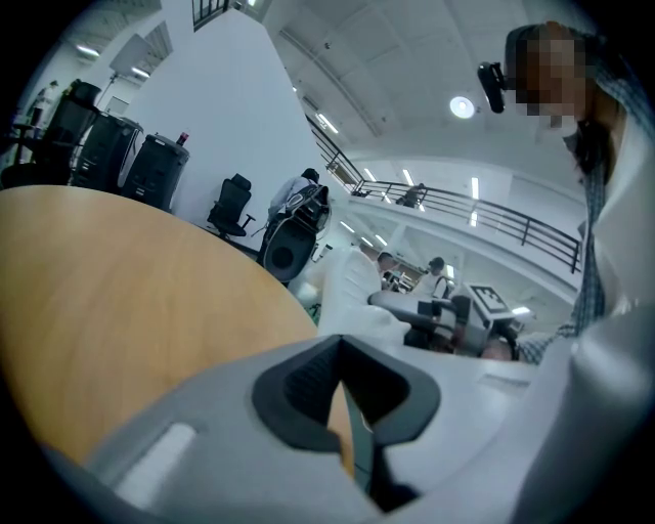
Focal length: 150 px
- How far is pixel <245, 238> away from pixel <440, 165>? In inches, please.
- My estimate is 217.9 in.
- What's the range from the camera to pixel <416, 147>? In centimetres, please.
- The camera is 338.7 cm from pixel <416, 147>.
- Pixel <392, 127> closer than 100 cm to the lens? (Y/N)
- N.
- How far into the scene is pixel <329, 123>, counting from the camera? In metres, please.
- It's 4.467 m away.
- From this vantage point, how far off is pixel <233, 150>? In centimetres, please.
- Close to 157.8 cm.
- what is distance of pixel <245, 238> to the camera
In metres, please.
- Somewhere near 2.142 m.
